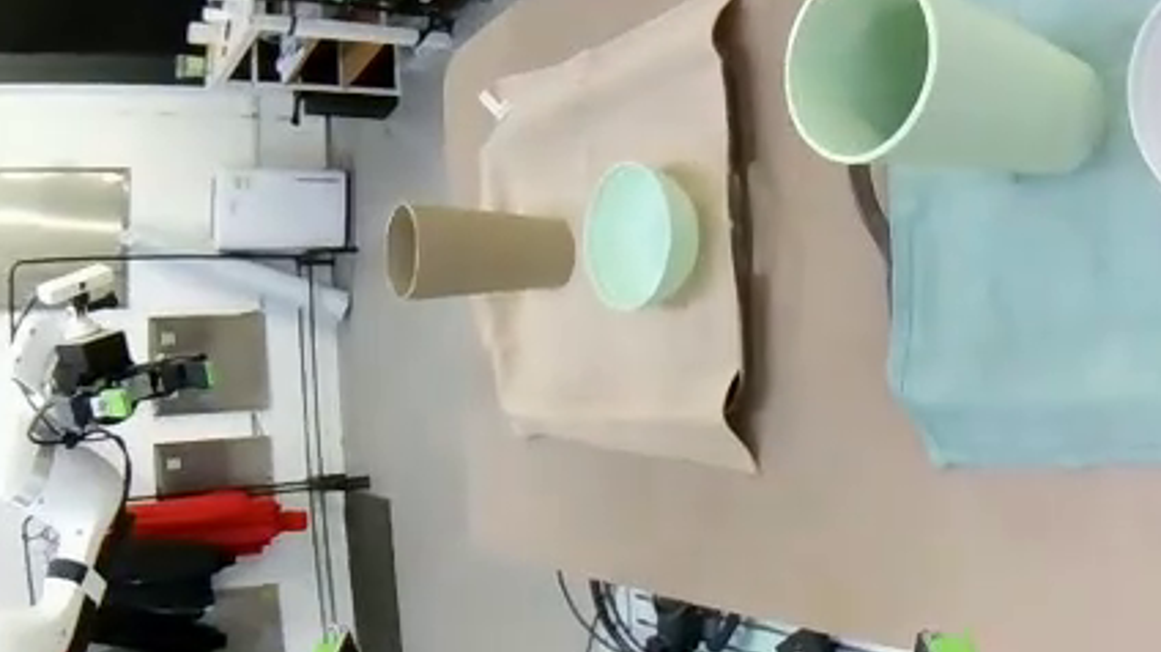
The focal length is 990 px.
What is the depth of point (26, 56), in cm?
342.2
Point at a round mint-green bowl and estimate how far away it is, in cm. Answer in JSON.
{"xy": [642, 226], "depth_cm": 75.2}
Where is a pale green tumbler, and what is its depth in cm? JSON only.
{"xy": [877, 94], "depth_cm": 44.7}
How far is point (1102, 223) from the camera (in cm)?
46.5
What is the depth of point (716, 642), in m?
0.974
